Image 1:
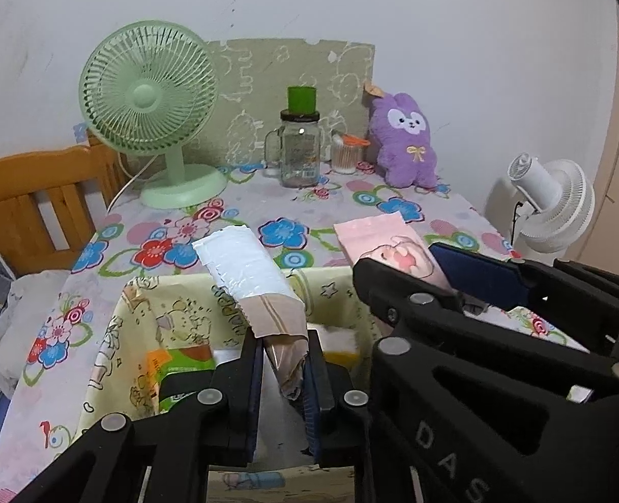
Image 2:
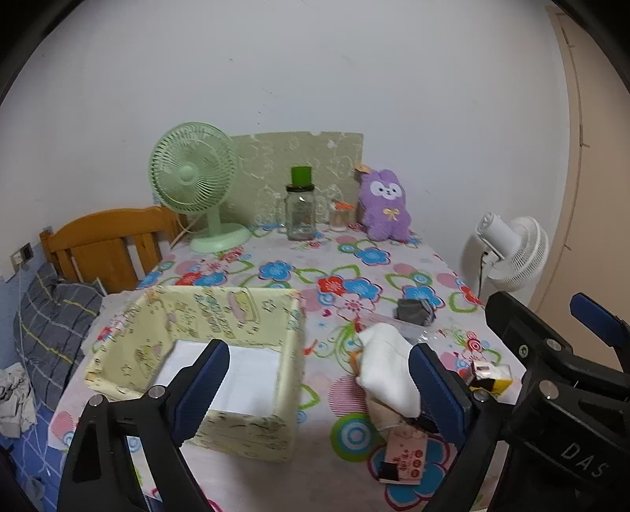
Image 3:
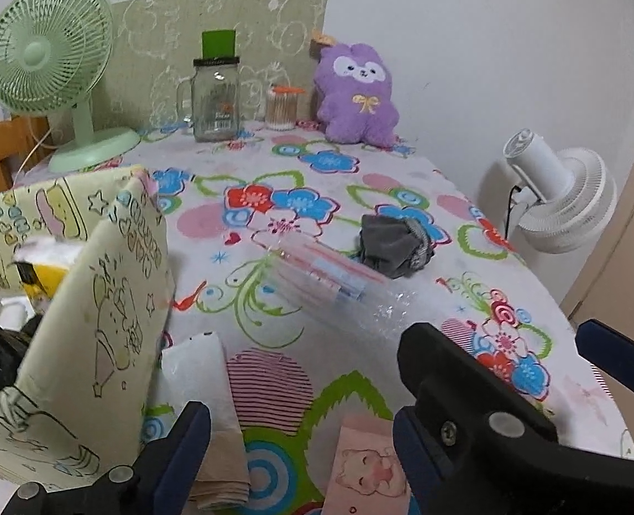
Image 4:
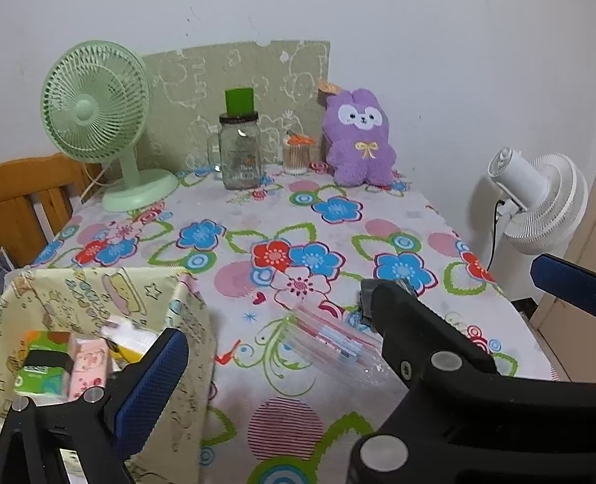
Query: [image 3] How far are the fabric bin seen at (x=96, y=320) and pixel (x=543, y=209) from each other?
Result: 80.2 centimetres.
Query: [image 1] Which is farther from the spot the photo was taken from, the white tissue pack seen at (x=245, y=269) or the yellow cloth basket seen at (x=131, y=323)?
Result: The yellow cloth basket.
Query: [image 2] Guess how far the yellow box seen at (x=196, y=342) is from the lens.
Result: 29.7 centimetres.
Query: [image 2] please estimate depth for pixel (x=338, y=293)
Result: 42.3 centimetres.
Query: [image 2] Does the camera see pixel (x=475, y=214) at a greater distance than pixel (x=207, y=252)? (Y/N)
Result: Y.
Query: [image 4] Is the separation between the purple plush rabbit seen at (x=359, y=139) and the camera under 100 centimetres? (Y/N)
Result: Y.
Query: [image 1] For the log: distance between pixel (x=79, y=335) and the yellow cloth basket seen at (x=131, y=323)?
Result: 15.3 centimetres.
